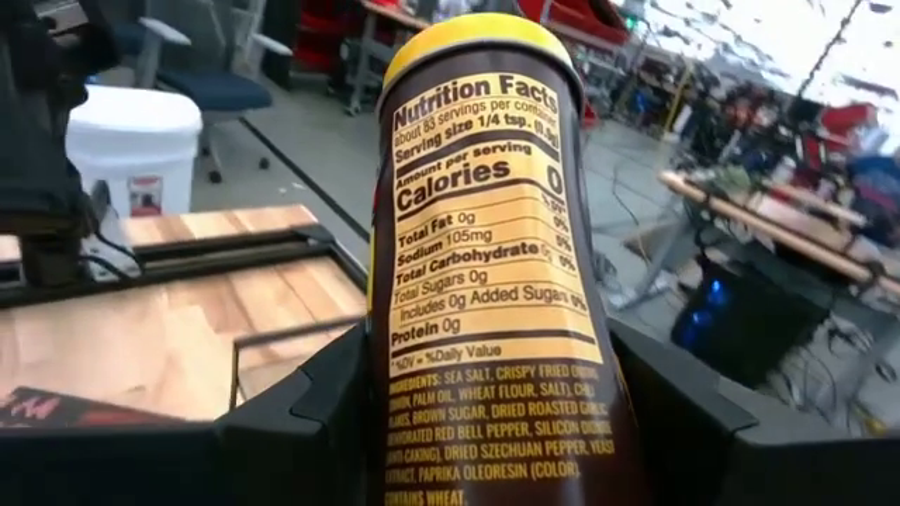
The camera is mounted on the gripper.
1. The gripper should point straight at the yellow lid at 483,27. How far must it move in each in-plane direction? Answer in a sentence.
Relative to where the gripper currently aims, the yellow lid at 483,27 lies 0 in to the left and 3 in up.
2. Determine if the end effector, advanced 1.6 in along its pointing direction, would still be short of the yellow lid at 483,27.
No
